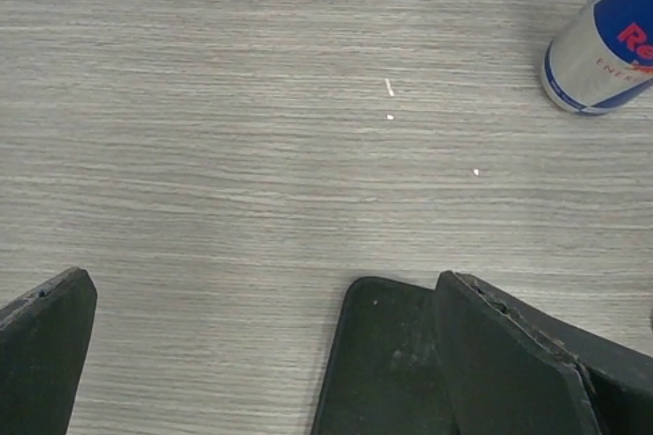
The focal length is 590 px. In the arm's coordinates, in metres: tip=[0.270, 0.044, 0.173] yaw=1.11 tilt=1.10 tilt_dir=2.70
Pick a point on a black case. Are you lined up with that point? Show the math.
Black case: at (386, 413)
Spot straight below the gripper: (286, 315)
Gap right in the image ≈ 0.050 m
Gap up in the image ≈ -0.049 m
Image right, in the arm's axes = (cos(yaw), sin(yaw)) = (cos(1.11), sin(1.11)) = (0.445, 0.896)
Image up, in the arm's axes = (-sin(yaw), cos(yaw)) = (-0.896, 0.445)
Move = gap right × image right + gap up × image up = 0.050 × (0.445, 0.896) + (-0.049) × (-0.896, 0.445) = (0.066, 0.023) m
Target = tip + move = (0.270, 0.044) + (0.066, 0.023) = (0.336, 0.067) m
Length of the move = √(0.066² + 0.023²) = 0.070 m
Lined up (within 0.02 m)? 0.070 ≥ 0.02, so no
